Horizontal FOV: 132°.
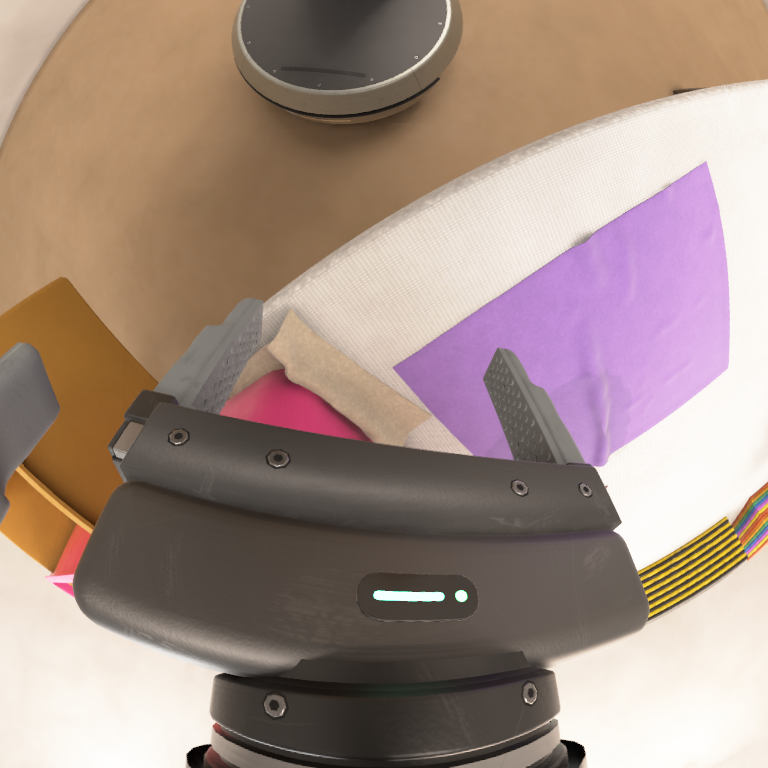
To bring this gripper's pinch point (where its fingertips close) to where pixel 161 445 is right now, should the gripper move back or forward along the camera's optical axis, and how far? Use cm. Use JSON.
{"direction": "back", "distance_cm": 9.9}

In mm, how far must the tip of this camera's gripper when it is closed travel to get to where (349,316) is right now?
159

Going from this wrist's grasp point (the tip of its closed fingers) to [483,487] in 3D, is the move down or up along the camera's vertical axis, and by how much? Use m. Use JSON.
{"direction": "down", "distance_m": 0.041}

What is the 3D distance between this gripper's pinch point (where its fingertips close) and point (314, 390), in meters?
0.166

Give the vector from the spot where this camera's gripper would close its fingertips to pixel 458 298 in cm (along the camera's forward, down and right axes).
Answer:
(14.0, -5.8, 7.0)

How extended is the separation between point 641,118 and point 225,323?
1.250 feet

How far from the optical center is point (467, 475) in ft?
0.216

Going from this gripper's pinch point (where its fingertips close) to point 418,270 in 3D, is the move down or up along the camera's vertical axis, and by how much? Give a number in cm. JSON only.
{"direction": "up", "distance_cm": 7.9}

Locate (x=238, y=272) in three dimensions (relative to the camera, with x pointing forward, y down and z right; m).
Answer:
(0.996, -0.373, -0.486)

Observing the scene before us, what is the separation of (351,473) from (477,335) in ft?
0.915

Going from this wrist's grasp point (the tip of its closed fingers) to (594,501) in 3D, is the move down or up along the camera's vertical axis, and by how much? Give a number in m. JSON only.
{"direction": "down", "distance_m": 0.049}

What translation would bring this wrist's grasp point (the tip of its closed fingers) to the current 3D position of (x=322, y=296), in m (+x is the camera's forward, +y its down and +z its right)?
(0.138, -0.059, -0.054)

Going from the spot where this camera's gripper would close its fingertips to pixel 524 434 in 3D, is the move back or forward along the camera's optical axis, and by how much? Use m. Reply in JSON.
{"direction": "back", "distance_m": 0.034}

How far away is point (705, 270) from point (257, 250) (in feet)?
3.621

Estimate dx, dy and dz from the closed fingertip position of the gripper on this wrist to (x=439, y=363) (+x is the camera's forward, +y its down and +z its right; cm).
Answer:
(18.1, -0.1, 5.8)

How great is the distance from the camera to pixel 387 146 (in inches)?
30.80

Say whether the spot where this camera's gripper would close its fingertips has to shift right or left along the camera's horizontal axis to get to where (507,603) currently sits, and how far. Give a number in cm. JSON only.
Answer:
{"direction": "right", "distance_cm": 2.2}

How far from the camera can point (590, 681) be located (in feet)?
3.560

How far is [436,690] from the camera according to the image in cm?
2.6

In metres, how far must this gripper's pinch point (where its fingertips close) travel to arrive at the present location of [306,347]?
0.170
